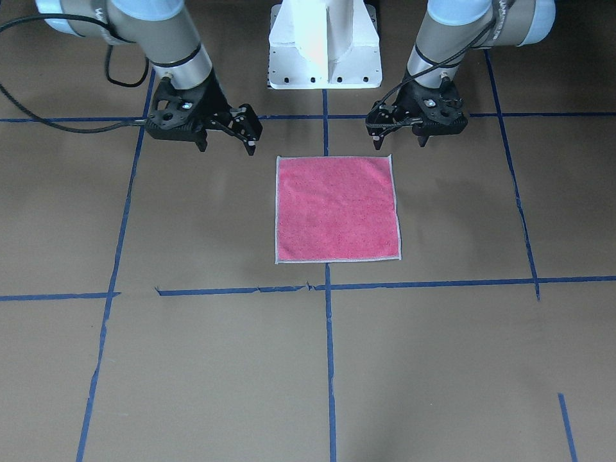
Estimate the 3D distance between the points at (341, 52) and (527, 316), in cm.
70.8
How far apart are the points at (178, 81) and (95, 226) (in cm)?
41.8
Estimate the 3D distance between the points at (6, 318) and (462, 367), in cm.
81.2
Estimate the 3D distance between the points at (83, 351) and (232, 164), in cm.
44.1
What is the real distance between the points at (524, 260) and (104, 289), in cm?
80.1
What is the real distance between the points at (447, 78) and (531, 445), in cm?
60.9
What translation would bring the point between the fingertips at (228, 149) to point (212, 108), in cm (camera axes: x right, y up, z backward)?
1.3, 3.8, 12.6
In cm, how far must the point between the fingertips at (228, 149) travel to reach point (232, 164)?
14.1
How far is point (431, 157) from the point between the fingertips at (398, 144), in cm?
14.2
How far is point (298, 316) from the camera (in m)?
0.812
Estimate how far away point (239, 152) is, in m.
0.949
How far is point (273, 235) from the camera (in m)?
0.875
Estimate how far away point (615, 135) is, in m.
1.016
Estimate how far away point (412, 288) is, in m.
0.842
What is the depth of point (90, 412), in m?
0.729
